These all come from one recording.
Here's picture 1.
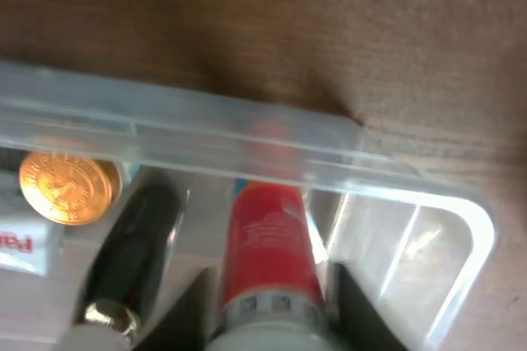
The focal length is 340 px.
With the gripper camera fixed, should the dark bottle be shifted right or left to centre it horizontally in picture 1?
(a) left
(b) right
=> (b)
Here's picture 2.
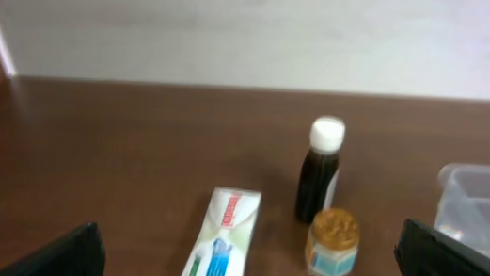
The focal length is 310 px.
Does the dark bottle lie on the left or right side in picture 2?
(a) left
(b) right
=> (b)
